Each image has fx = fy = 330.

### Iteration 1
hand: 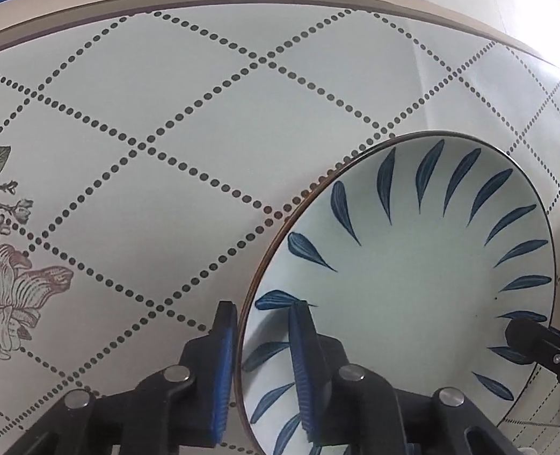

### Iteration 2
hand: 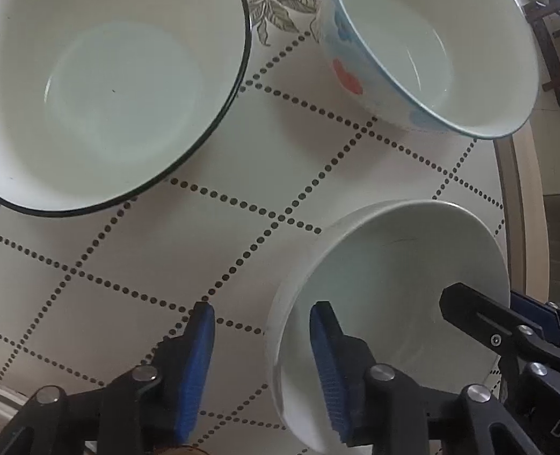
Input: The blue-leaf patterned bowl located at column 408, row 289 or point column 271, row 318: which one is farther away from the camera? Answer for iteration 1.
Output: The blue-leaf patterned bowl located at column 408, row 289.
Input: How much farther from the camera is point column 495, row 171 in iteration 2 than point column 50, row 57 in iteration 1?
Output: 2.9 inches.
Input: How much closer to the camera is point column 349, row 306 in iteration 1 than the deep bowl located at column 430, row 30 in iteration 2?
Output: 1.1 inches.
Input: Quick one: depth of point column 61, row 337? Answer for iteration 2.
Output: 5.3 inches.
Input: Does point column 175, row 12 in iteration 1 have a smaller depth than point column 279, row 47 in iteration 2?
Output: Yes.
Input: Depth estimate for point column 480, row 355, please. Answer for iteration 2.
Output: 5.1 inches.
